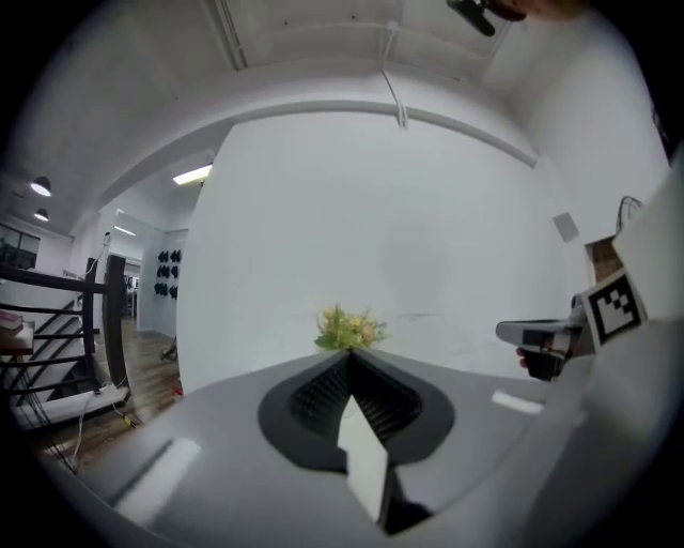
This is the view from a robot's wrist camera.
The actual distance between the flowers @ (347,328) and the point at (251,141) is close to 978 mm.
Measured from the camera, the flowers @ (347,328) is 393 mm away.
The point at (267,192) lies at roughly 578 mm from the camera.
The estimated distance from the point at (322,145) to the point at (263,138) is 329 mm.
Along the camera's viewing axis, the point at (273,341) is 494 mm out.
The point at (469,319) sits 505 mm from the camera.
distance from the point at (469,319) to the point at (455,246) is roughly 284 mm
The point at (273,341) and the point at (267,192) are 571 mm apart.
